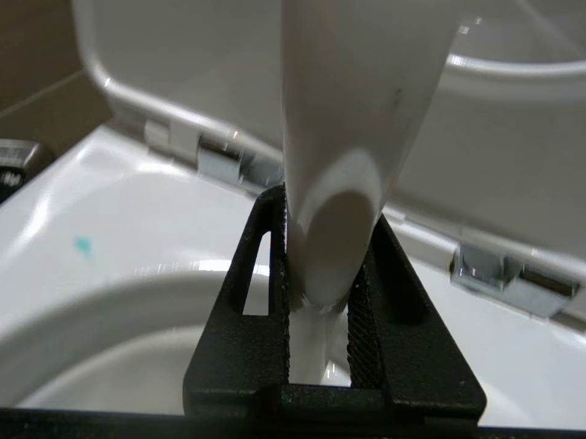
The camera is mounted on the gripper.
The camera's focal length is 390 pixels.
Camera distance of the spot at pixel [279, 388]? 6.7 cm
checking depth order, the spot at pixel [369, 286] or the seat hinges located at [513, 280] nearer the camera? The spot at pixel [369, 286]
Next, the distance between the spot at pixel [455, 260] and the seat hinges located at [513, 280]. 3.1 cm
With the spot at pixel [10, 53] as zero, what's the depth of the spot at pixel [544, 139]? -31.1 cm
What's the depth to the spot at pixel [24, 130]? 54.1 cm
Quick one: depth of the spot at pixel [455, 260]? 23.4 cm
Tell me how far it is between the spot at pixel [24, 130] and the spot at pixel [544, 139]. 62.2 cm
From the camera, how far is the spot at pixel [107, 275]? 20.9 cm
